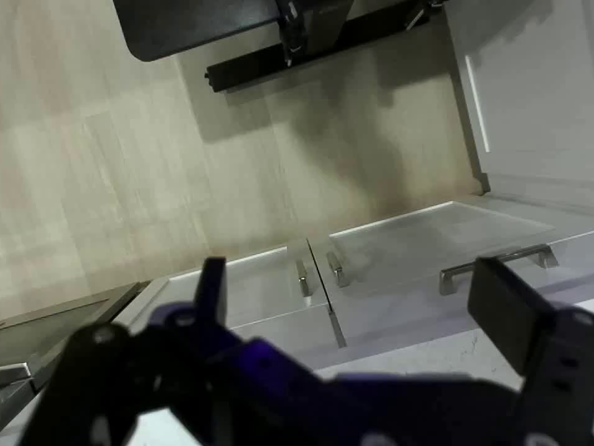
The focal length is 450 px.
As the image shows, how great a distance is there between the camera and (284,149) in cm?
139.3

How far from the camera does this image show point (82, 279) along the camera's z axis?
140.9 centimetres

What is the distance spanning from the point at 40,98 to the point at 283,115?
0.742 m

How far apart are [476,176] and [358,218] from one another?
1.200 feet

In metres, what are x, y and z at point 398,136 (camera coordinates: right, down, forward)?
(0.301, -0.260, 1.392)

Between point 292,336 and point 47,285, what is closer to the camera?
point 292,336

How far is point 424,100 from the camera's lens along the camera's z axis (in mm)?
1374

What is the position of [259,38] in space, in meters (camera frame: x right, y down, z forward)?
(-0.111, -0.540, 1.326)

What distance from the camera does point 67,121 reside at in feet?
4.399

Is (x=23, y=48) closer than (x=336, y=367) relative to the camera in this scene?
No

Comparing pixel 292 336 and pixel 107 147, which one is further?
pixel 107 147

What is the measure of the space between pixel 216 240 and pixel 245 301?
61.0cm

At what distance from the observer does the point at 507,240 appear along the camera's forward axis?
783 mm

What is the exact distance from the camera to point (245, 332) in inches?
26.82

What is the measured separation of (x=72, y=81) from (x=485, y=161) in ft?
3.948

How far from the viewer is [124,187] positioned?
137.9cm

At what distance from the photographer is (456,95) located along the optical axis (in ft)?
4.482

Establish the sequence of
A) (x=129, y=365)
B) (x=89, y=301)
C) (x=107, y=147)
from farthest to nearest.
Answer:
(x=107, y=147) > (x=89, y=301) > (x=129, y=365)

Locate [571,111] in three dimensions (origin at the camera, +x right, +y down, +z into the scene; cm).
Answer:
(47.3, -19.4, 82.7)

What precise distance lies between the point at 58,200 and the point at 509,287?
1.480 meters

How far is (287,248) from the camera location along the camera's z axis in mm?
1245

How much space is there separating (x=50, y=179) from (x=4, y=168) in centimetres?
15.0

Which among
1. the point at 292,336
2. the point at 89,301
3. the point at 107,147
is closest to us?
the point at 292,336
